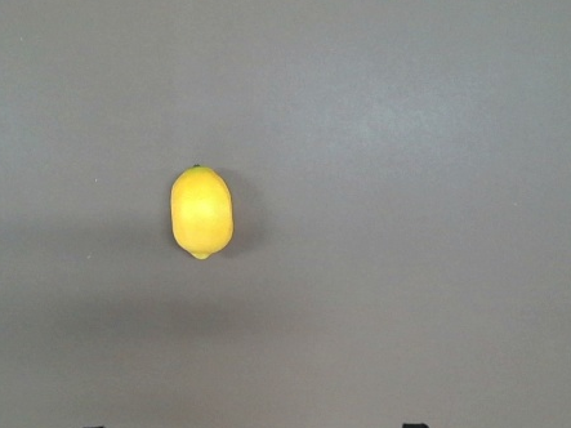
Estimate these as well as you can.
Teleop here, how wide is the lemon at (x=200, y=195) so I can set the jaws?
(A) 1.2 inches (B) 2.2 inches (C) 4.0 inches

B

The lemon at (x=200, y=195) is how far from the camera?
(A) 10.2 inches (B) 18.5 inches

B

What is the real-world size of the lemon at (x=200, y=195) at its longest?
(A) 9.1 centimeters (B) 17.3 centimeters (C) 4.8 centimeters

A

